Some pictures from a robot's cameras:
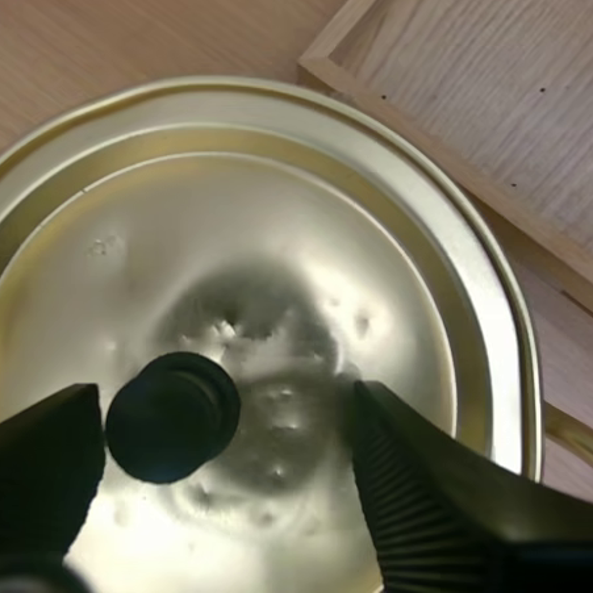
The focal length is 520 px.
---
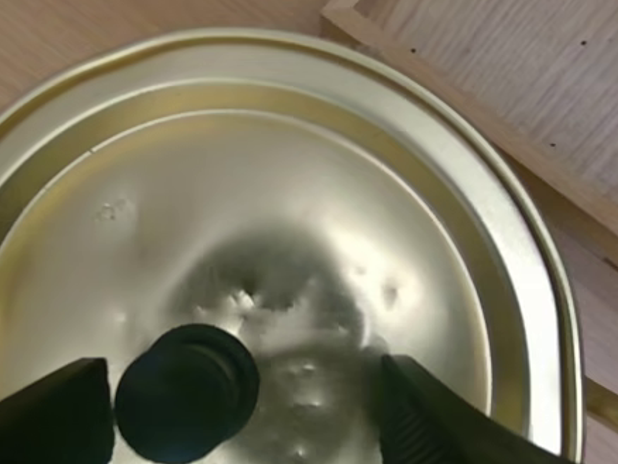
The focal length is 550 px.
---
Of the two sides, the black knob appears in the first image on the left.
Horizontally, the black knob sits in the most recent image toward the left.
